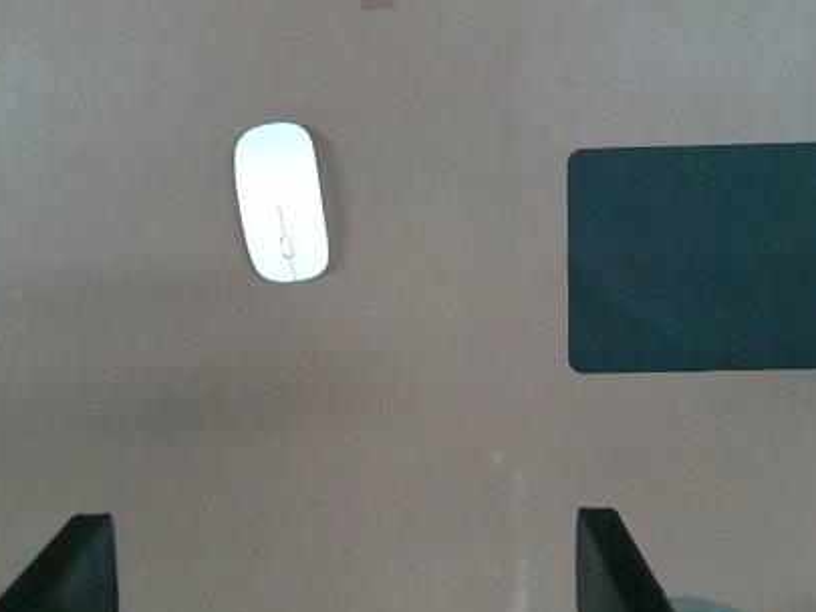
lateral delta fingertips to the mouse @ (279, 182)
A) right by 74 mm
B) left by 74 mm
B)
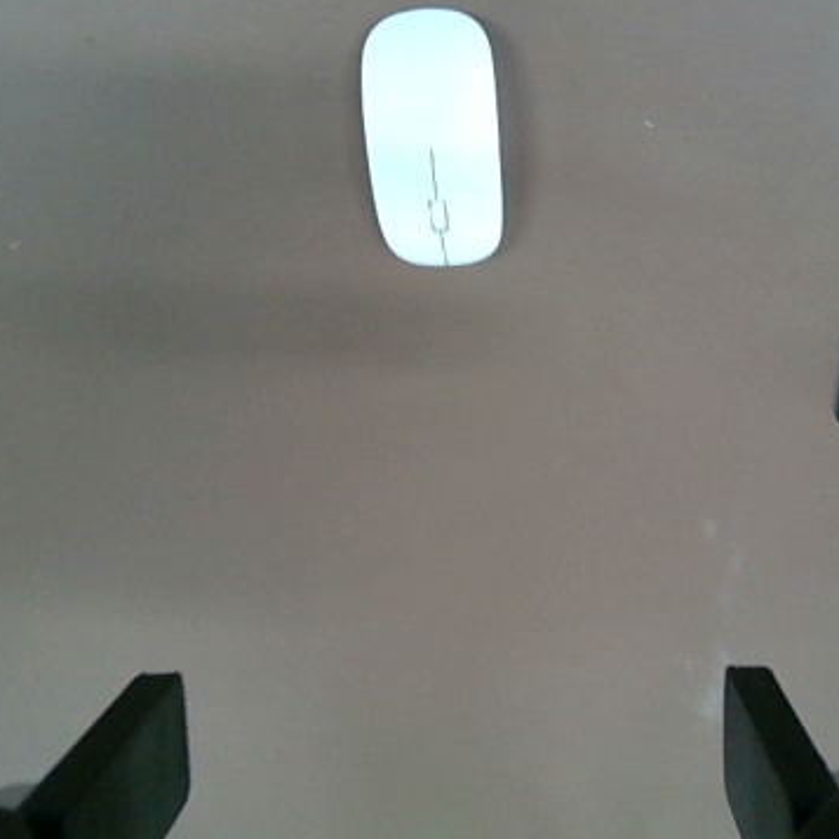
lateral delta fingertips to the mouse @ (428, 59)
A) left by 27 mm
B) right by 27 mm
A)
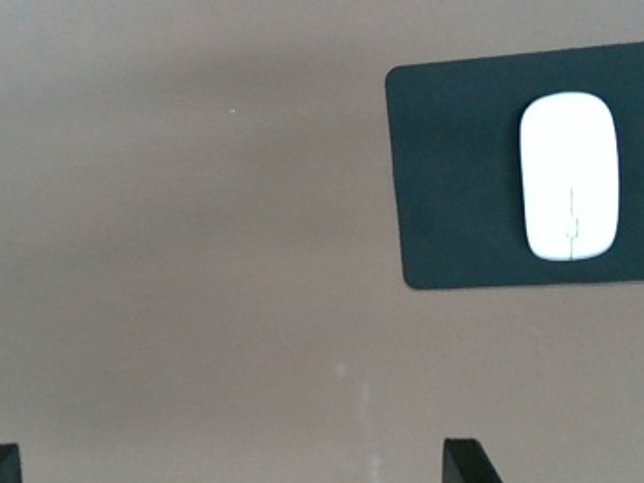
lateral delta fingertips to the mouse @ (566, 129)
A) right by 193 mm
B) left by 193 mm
A)
